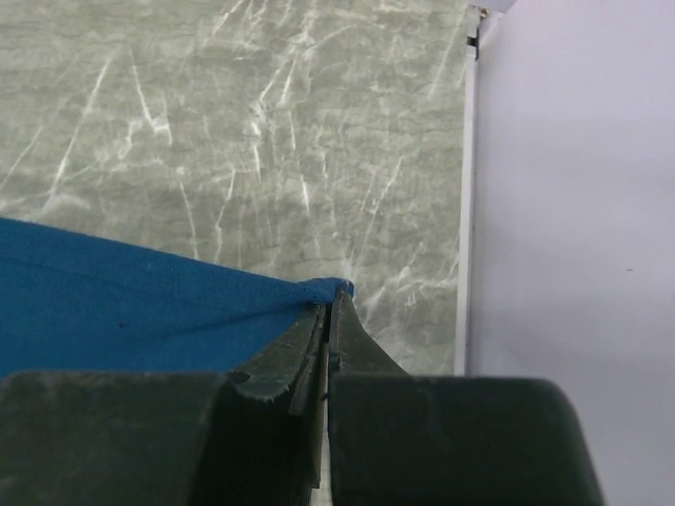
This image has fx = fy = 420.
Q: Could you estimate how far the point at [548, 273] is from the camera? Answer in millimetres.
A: roughly 246 millimetres
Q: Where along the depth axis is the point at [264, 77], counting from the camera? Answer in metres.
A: roughly 0.273 metres
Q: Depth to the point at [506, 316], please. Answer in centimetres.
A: roughly 27.7 centimetres
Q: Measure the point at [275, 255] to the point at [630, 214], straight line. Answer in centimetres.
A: roughly 19.2 centimetres
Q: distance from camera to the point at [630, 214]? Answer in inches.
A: roughly 7.8 inches
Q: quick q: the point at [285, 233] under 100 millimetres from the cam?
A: no
